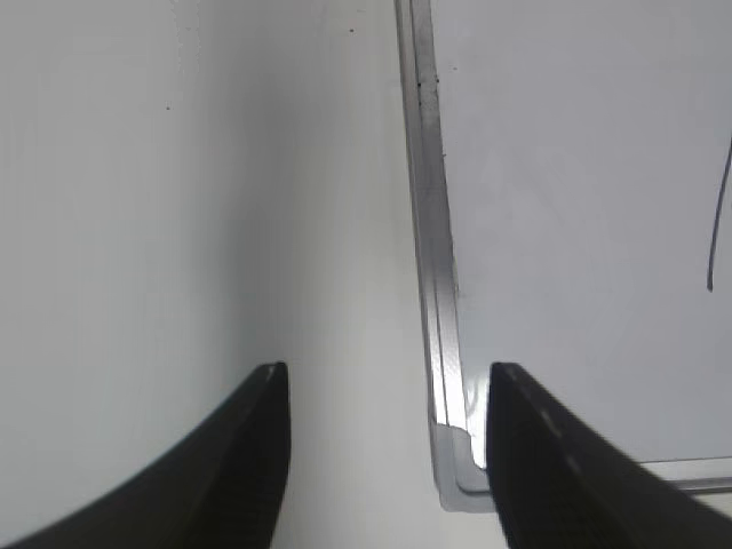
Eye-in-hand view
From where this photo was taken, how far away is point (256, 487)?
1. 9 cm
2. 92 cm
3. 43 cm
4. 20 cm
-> 1
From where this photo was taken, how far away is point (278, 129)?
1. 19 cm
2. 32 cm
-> 2
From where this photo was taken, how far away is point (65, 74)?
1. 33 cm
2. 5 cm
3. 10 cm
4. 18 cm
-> 1
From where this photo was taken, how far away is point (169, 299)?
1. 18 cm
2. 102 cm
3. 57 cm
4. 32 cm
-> 4
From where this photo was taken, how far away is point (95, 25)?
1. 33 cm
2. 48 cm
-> 1
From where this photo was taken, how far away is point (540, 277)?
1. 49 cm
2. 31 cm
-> 2
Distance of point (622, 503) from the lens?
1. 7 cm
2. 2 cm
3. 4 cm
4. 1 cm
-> 1
